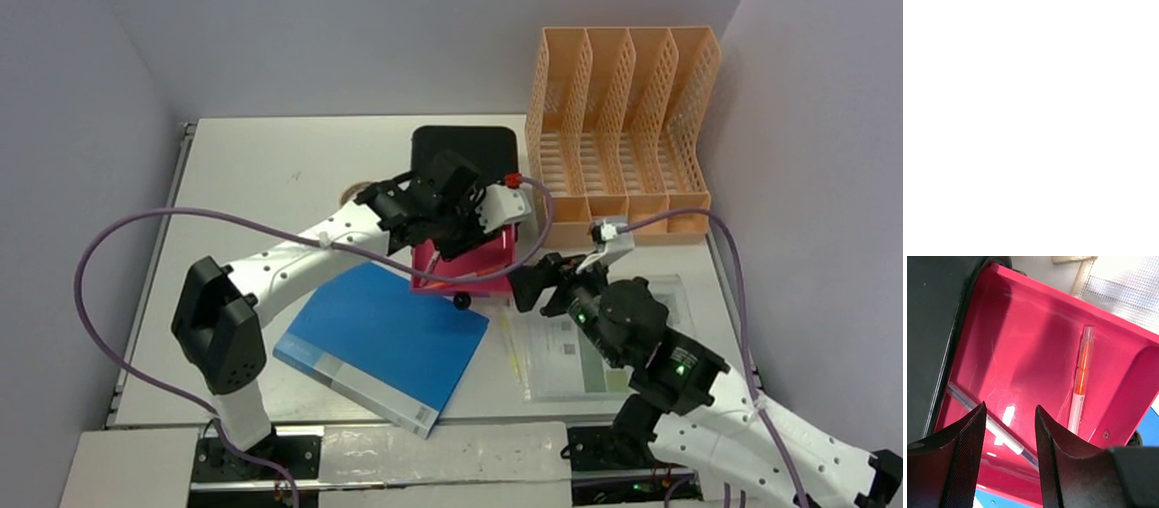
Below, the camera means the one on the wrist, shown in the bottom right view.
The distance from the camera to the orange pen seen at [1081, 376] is 17.4cm.
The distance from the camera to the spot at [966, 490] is 9.6cm.
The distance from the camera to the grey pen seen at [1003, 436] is 18.8cm.
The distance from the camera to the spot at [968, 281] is 11.4cm.
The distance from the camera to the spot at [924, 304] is 12.0cm.
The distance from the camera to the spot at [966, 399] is 17.4cm.
